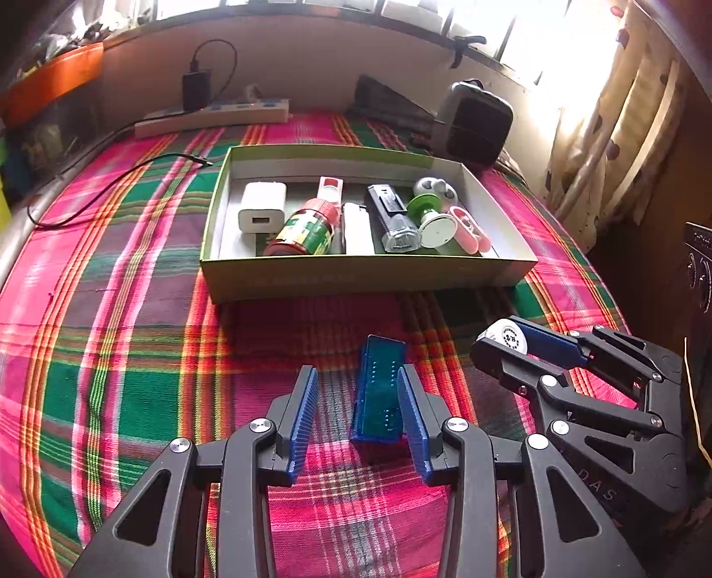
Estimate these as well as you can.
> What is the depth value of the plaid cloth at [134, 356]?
11.4 centimeters
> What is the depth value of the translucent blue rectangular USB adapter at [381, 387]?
12.8 centimeters
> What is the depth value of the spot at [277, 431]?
7.6 centimeters
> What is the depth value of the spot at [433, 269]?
16.6 centimeters
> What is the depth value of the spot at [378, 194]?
21.1 centimeters
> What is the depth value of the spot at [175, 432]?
10.0 centimeters
